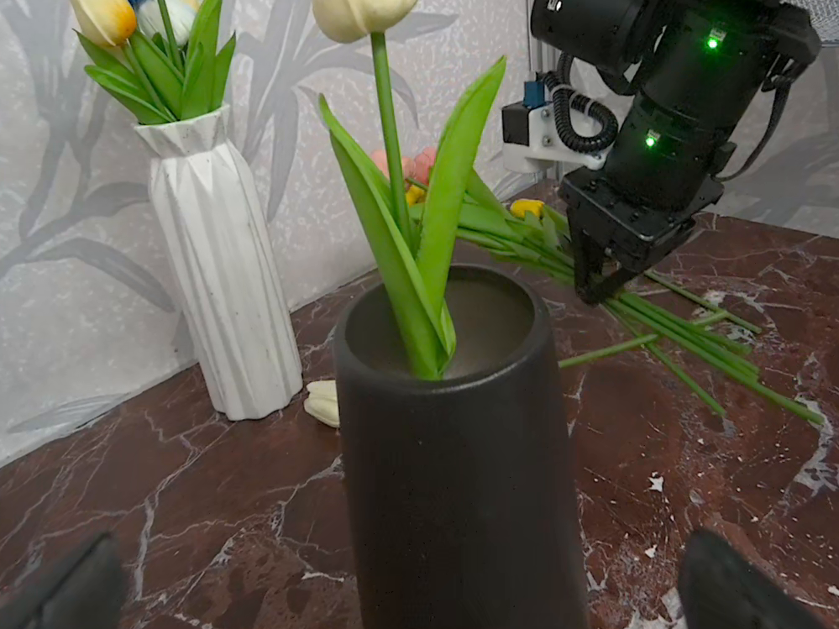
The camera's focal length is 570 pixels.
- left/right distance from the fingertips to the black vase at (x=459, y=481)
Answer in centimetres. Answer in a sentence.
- To line the gripper up with the black vase at (x=459, y=481), it needs to move 1.8 centimetres right.
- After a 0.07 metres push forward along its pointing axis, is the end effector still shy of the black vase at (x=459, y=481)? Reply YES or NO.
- NO
